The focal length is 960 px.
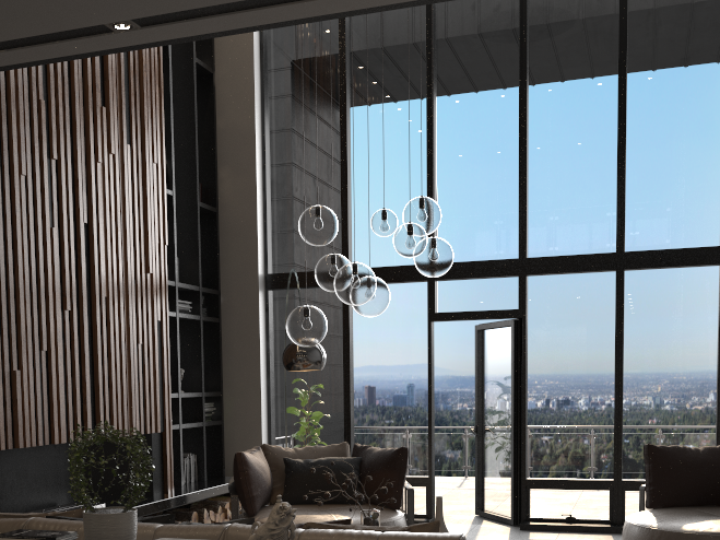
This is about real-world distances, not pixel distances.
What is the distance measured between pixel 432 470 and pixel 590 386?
1666 millimetres

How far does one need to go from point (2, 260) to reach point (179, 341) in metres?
3.32

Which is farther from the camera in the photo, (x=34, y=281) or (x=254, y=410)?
(x=254, y=410)

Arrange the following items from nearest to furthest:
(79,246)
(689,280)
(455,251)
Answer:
(79,246), (689,280), (455,251)

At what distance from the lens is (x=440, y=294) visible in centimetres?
946

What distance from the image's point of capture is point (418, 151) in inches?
381

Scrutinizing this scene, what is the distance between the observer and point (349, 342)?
9.56 metres

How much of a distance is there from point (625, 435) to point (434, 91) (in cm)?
368

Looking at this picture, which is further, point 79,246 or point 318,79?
point 318,79

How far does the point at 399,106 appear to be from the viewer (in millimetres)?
9781

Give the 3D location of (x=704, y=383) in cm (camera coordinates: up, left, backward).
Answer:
(-101, -306, -871)

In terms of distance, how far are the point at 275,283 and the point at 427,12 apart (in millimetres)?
2882

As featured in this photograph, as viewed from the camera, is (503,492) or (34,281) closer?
(34,281)

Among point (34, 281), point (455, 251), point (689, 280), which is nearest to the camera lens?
point (34, 281)

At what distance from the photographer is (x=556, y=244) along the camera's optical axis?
9213mm

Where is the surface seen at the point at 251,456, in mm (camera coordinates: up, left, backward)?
(-1440, 842, -7364)

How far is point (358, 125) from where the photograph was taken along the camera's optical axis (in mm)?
9881

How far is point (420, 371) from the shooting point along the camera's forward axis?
31.0ft

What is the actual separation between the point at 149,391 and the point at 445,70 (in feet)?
13.8

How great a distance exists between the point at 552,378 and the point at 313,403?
7.81ft

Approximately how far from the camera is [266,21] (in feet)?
11.6

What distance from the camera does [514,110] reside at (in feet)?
31.0

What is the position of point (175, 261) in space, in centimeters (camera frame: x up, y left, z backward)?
(8, 170, -890)
